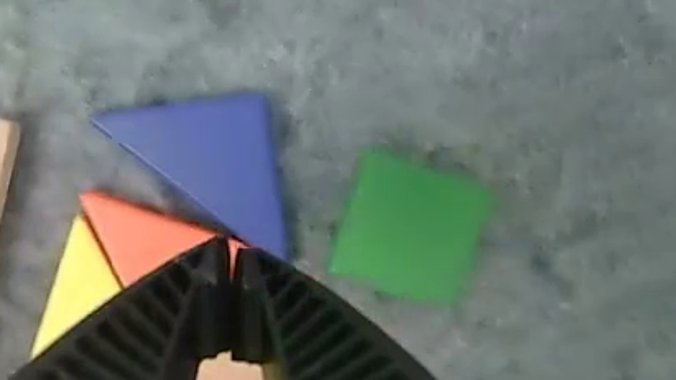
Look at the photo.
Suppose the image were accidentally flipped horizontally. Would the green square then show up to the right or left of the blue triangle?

Left.

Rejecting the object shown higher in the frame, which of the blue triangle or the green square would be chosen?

The green square.

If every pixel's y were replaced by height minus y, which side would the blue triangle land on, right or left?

Left.

